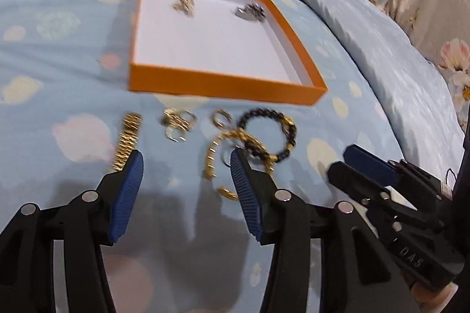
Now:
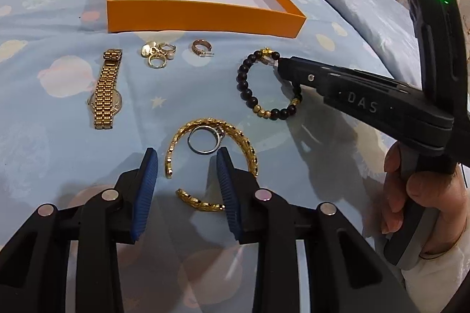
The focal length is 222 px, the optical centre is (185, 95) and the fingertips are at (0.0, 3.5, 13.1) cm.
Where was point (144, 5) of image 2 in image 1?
[170, 73]
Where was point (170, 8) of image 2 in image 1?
[196, 77]
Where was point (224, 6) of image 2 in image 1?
[247, 79]
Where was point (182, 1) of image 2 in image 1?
[205, 73]
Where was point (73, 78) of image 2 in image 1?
[89, 141]
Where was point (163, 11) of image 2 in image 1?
[186, 79]
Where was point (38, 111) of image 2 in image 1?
[53, 174]
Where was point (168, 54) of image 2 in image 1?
[188, 126]
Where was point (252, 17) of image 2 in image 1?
[274, 89]
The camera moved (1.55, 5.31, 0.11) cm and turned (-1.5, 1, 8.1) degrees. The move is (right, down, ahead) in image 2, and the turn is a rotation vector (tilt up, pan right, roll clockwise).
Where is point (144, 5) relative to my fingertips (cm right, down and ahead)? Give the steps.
Same point in image 1: (170, 73)
Lens distortion: too large to triangulate
Estimated depth: about 16.7 cm
Right of the camera: about -3.3 cm
Down from the camera: about -7.3 cm
Offset = (right, down, depth) - fingertips = (-3.3, -7.3, 16.7) - (0.0, 3.5, 13.1) = (-3.3, -10.8, 3.6) cm
Would closing now pinch that exact spot? no
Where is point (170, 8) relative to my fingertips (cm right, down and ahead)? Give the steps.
Same point in image 1: (196, 77)
Lens distortion: too large to triangulate
Estimated depth: about 17.4 cm
Right of the camera: about -1.3 cm
Down from the camera: about -7.3 cm
Offset = (right, down, depth) - fingertips = (-1.3, -7.3, 17.4) - (0.0, 3.5, 13.1) = (-1.3, -10.8, 4.3) cm
Would closing now pinch that exact spot? no
